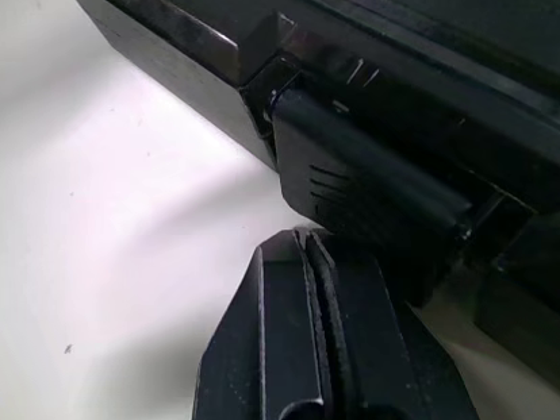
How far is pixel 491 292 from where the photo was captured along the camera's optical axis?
0.068m

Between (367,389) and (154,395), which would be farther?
(154,395)

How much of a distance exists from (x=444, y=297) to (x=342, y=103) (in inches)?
1.38

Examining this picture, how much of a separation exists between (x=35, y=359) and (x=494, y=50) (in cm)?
9.7

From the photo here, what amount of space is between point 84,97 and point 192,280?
0.195 ft

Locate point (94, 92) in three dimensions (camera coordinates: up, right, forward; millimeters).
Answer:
(29, -46, 130)

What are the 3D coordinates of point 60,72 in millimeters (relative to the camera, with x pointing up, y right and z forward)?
(37, -58, 137)

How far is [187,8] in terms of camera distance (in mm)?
83

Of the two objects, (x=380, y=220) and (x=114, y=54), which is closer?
(x=380, y=220)

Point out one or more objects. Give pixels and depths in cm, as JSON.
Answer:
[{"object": "black latch", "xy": [375, 181], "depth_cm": 6.8}]

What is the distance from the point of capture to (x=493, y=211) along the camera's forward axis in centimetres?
6.6

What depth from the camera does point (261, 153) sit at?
0.103 m

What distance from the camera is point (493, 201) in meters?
0.066

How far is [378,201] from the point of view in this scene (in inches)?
2.75

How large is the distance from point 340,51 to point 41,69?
101 millimetres

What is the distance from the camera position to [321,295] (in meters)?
0.074

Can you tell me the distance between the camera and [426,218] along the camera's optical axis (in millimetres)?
66

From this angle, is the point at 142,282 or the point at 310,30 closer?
the point at 310,30
